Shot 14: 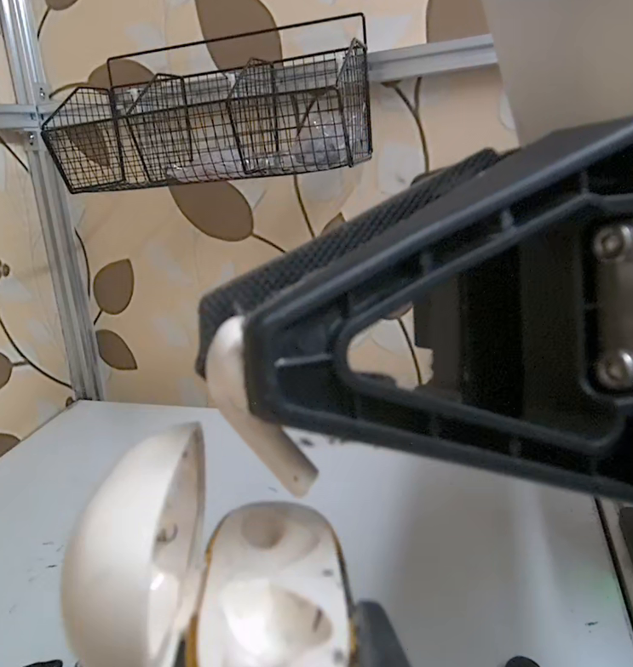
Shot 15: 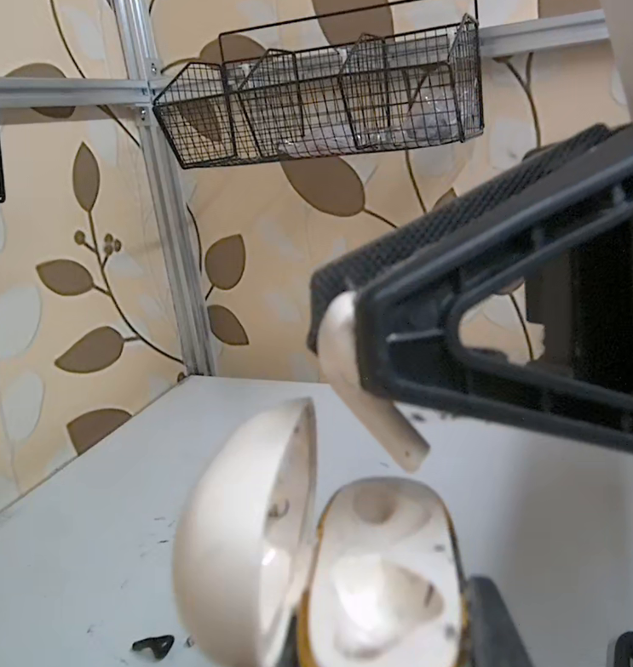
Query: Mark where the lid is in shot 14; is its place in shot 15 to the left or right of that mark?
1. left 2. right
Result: 2
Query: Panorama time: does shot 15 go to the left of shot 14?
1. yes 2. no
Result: 1
